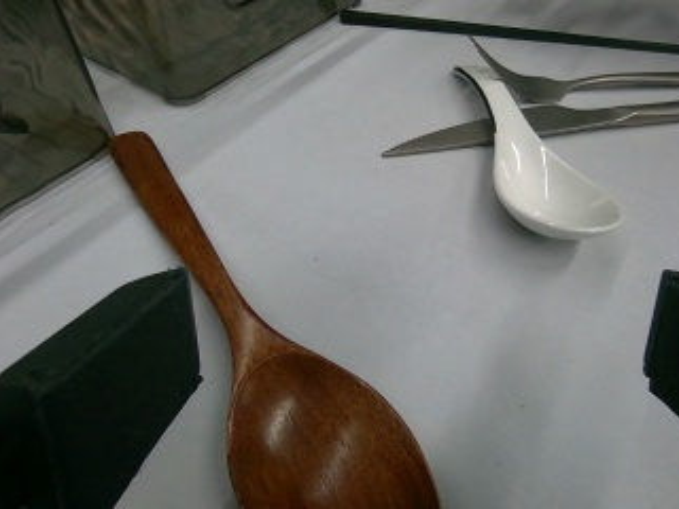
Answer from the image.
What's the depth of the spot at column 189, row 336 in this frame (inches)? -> 3.2
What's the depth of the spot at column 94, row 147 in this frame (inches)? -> 7.4
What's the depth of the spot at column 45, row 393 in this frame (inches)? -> 2.1
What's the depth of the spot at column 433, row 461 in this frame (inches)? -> 4.8
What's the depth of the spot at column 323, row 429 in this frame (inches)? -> 4.5
